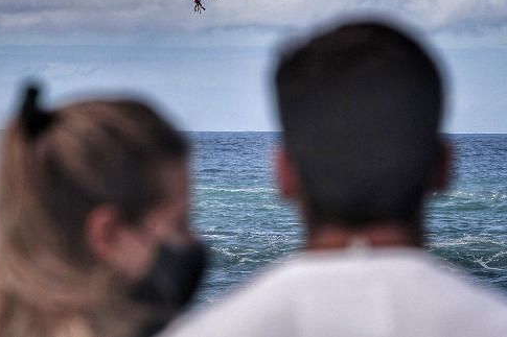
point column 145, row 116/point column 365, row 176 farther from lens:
point column 145, row 116
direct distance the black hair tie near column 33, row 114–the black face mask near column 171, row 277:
0.24 m
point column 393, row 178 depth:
1.50 m
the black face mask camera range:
1.73 m
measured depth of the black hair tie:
1.74 m
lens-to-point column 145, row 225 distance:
1.71 m
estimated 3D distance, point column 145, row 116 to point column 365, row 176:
0.32 m
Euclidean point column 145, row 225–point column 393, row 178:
0.33 m
